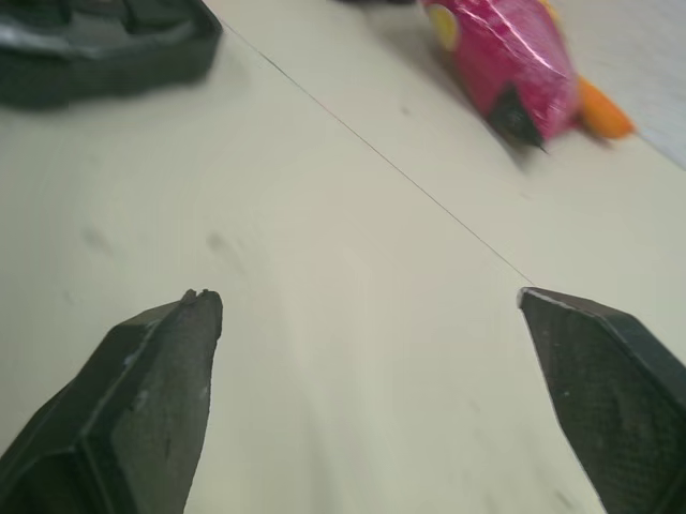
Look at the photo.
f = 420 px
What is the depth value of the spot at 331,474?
~6.3 inches
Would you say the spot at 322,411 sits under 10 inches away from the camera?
Yes
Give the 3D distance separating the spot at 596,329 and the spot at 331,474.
~4.9 inches
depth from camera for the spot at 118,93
~9.6 inches
